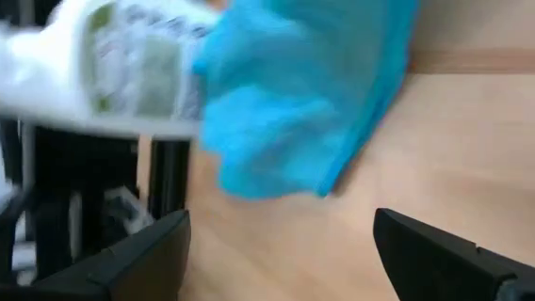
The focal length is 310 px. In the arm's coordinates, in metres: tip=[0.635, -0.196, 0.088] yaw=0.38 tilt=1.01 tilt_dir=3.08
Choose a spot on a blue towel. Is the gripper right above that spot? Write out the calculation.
Blue towel: pixel (302, 60)
Going straight down, the gripper lands at: (413, 207)
Error right in the image ≈ -0.032 m
Error up in the image ≈ 0.076 m
Image right, in the arm's axes = (cos(yaw), sin(yaw)) = (cos(0.38), sin(0.38)) = (0.929, 0.371)
Image up, in the arm's axes = (-sin(yaw), cos(yaw)) = (-0.371, 0.929)
Move = error right × image right + error up × image up = -0.032 × (0.929, 0.371) + 0.076 × (-0.371, 0.929) = (-0.058, 0.059) m
Target = tip + move = (0.635, -0.196) + (-0.058, 0.059) = (0.577, -0.137) m
Length of the move = √((-0.058)² + 0.059²) = 0.083 m
Lined up (within 0.02 m)? 0.083 ≥ 0.02, so no
